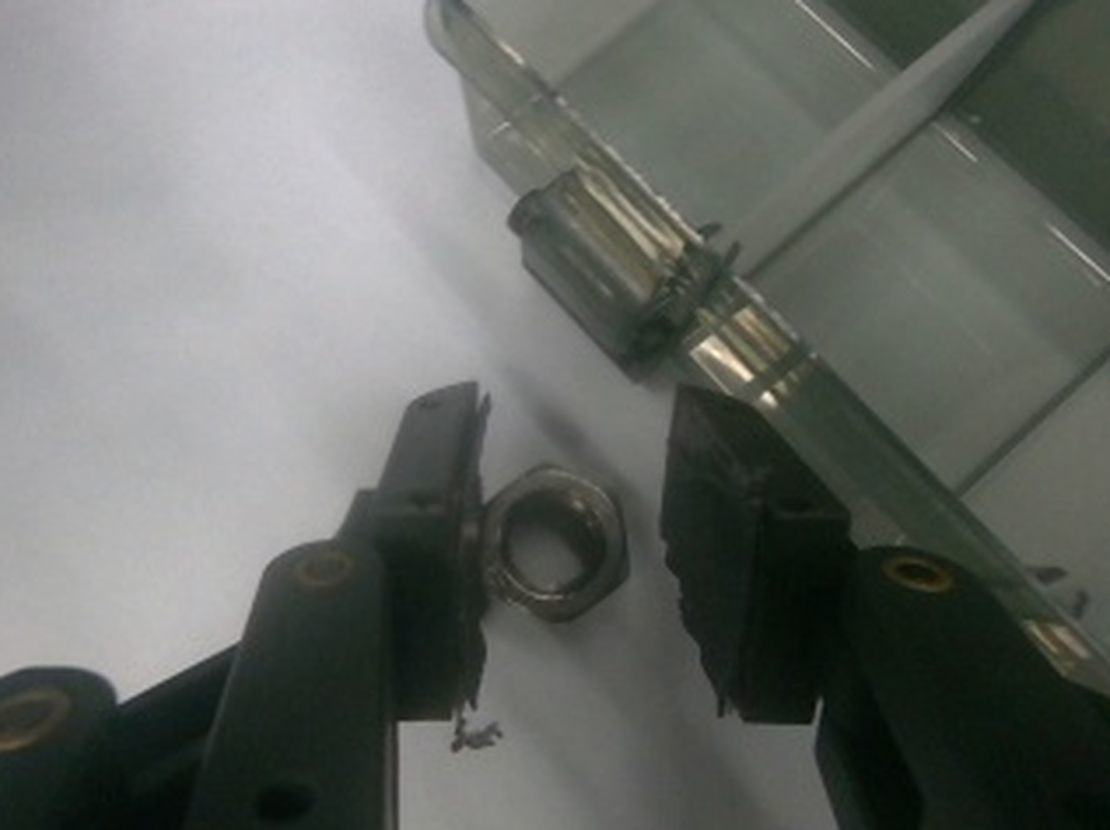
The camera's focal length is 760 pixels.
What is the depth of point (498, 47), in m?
0.091
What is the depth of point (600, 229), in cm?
9.1
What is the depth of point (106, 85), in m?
0.139
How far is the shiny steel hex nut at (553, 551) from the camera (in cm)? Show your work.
Physical size ≈ 2.1 cm
Opposite edges: (553, 467), (553, 621)
Size in pixels = 621 - 467 = 154 px
Distance = focal length · physical size / size in pixels = 760 · 2.1 / 154 = 10.4 cm
